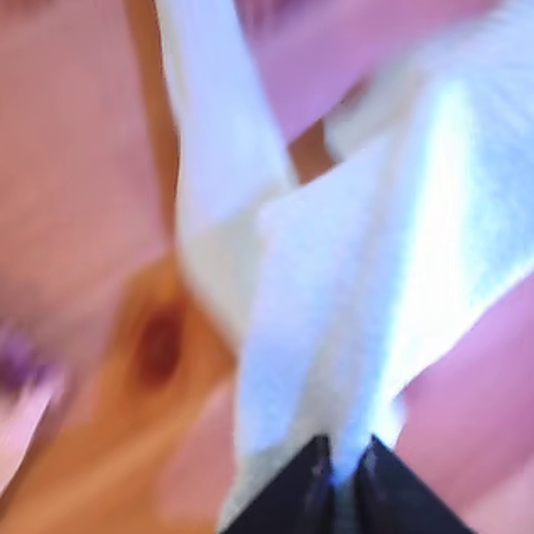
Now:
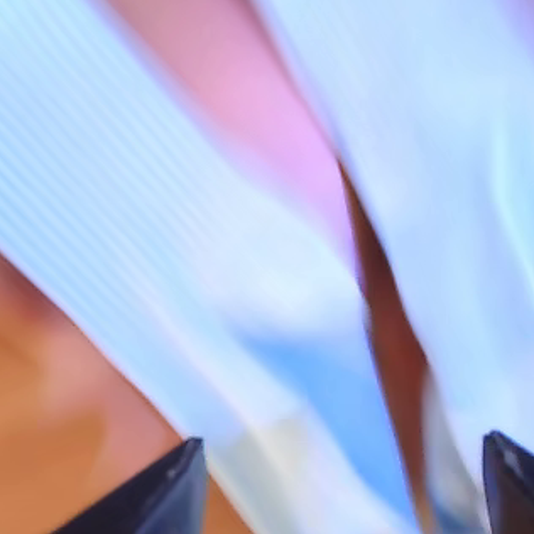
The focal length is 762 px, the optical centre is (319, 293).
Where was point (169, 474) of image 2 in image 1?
on the gripper
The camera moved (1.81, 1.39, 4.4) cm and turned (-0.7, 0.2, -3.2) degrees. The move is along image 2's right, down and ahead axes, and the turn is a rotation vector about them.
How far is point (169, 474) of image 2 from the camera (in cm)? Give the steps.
Match in image 1: it moves with the camera, so can't triangulate
Depth by eye ≈ 11.5 cm
